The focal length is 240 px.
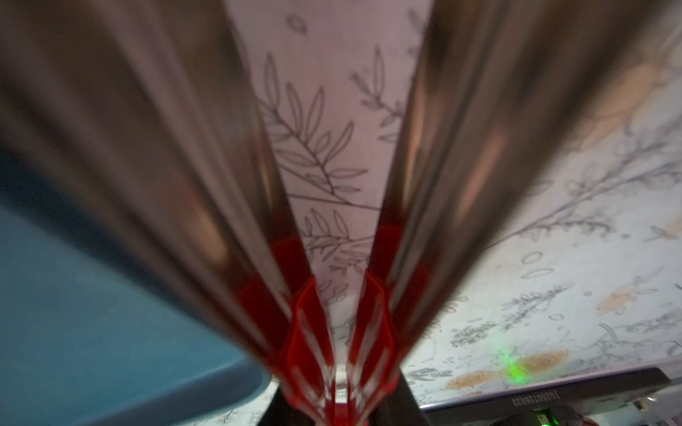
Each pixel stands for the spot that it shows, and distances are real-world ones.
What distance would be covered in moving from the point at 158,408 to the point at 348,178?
13.8 cm

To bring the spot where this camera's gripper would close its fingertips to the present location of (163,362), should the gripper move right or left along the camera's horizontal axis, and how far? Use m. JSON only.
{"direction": "left", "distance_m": 0.068}

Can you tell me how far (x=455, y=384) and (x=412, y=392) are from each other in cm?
13.0

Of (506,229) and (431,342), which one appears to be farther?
(431,342)

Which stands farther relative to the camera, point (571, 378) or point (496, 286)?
point (571, 378)

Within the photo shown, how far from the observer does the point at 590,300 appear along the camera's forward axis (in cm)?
10.8

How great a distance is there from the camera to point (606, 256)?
8.9 centimetres

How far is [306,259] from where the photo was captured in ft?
0.24

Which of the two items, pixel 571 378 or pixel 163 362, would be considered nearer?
pixel 163 362

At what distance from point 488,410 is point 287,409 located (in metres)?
0.21

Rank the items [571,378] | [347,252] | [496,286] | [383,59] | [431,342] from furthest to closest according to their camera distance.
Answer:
[571,378]
[431,342]
[496,286]
[347,252]
[383,59]

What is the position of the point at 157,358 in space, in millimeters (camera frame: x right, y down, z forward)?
(-68, 52, 91)

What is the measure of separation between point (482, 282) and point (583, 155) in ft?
0.16

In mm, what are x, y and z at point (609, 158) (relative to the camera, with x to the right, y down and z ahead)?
(71, -13, 62)

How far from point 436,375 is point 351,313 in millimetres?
95

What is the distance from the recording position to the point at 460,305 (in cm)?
9.8

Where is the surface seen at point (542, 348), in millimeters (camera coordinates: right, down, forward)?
(119, 73, 136)

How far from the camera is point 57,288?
0.06 m

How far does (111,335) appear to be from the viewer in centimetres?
7.7

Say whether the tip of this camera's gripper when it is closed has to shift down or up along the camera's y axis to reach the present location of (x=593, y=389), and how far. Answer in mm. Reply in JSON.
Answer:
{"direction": "down", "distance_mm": 82}

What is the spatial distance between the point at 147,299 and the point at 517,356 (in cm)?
18.5

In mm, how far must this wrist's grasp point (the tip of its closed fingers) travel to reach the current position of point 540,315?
97

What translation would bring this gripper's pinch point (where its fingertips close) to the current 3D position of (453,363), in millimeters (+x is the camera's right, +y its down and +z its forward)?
(67, 31, 42)

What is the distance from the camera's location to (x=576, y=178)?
0.213 feet

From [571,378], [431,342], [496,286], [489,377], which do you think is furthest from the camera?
[571,378]

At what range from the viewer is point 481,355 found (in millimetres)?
133

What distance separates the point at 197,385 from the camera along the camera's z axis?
107 millimetres
